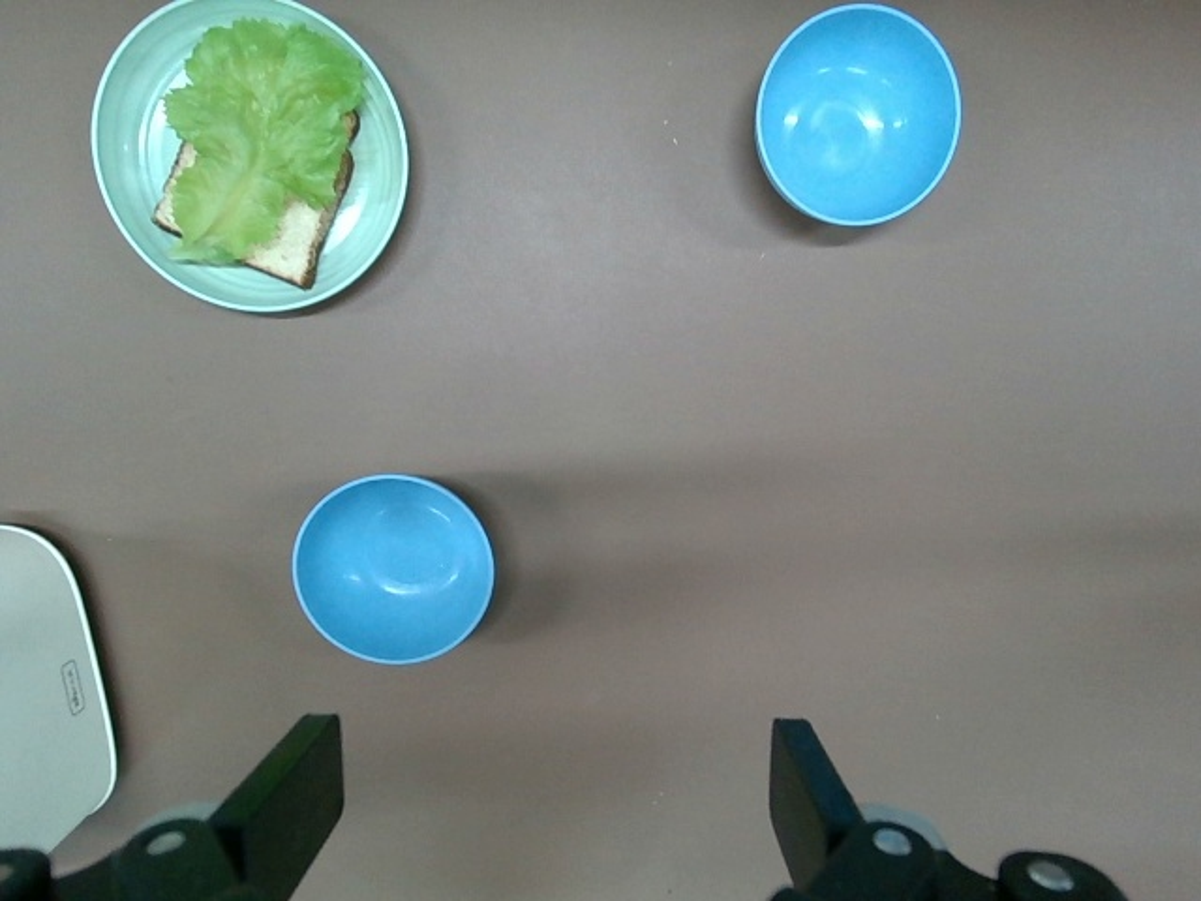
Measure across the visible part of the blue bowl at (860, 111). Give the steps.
True size ≈ 13.1 cm
Edges: (757, 115), (959, 115)
Size in pixels = 959 - 757 = 202 px
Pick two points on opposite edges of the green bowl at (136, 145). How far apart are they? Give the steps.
True size ≈ 19.9 cm
Edges: (92, 156), (408, 156)
Size in pixels = 408 - 92 = 316 px
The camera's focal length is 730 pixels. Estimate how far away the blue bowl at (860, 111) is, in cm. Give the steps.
Distance = focal length × true size / size in pixels = 730 × 13.1 / 202 = 47.3 cm
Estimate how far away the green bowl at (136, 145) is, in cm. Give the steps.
Distance = focal length × true size / size in pixels = 730 × 19.9 / 316 = 46.0 cm
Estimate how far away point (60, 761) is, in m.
0.485
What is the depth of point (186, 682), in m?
0.552
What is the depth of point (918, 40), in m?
0.464
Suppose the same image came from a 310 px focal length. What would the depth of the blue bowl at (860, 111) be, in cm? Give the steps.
Distance = focal length × true size / size in pixels = 310 × 13.1 / 202 = 20.1 cm
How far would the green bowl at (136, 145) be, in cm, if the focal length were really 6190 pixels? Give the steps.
Distance = focal length × true size / size in pixels = 6190 × 19.9 / 316 = 389.8 cm
